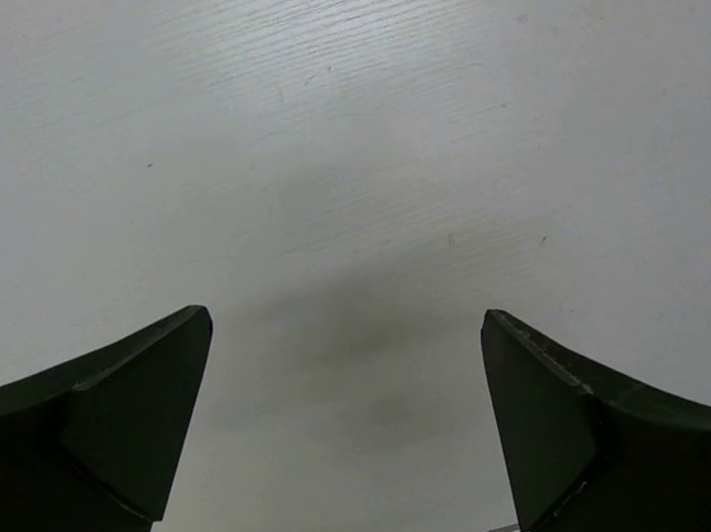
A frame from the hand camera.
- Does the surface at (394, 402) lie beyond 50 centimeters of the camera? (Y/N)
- N
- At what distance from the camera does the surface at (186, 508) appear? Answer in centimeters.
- About 32.4 centimeters from the camera.
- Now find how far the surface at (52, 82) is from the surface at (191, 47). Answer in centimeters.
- It's about 7.6 centimeters.
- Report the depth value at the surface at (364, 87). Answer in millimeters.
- The depth is 259 millimeters.
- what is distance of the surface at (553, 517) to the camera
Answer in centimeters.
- Roughly 9.4 centimeters from the viewpoint.
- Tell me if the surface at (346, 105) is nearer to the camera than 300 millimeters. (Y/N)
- Y
